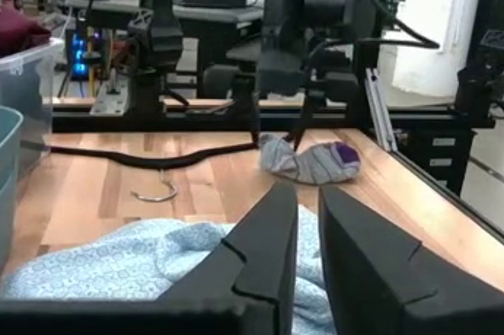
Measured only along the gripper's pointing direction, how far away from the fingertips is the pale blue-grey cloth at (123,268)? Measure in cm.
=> ~16.6 cm
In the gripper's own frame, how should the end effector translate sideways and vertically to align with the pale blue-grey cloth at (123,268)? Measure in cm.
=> Left 10.6 cm, down 14.7 cm
